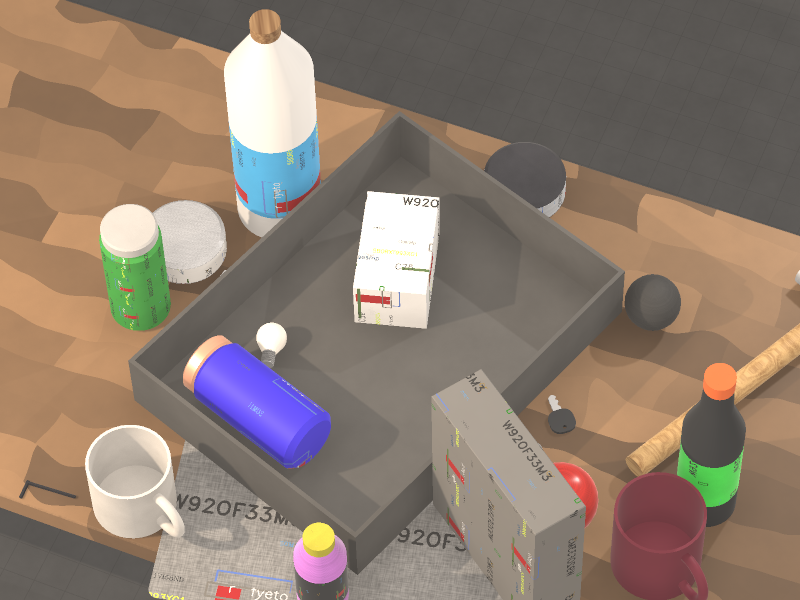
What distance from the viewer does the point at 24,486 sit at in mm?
3265

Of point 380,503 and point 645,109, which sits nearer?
point 380,503

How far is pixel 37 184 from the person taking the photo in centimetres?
346.4

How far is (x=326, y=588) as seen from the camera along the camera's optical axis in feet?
10.292

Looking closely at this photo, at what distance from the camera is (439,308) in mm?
3369

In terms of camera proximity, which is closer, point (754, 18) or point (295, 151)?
point (295, 151)

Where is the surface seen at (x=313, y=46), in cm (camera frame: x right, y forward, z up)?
(-11.4, 436.5, 33.3)

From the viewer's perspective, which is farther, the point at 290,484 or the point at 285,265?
the point at 285,265

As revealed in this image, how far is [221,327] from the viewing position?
3.361 meters

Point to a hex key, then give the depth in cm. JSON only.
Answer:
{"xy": [45, 488], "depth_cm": 326.4}

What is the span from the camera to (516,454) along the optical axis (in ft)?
9.976

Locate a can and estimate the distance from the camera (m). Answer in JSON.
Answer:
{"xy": [530, 174], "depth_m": 3.419}

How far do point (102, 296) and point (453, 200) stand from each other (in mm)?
376

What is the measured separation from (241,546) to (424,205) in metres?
0.402

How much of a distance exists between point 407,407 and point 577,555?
303mm

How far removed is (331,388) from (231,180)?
0.913ft

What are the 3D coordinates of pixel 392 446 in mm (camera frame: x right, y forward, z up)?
(-7, 3282, -145)

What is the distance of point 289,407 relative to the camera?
322.9 centimetres

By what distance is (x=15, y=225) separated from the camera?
3.437 metres
